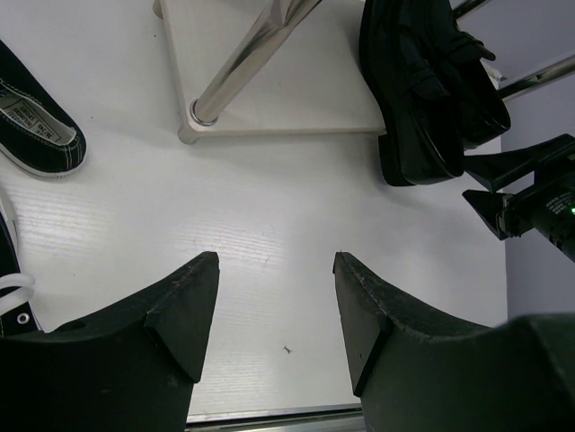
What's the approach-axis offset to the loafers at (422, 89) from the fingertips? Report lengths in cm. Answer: 33.1
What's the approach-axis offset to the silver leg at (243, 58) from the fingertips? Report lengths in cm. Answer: 18.5
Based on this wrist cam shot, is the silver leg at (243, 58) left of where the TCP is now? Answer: Yep
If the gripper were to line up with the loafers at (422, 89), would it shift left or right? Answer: right
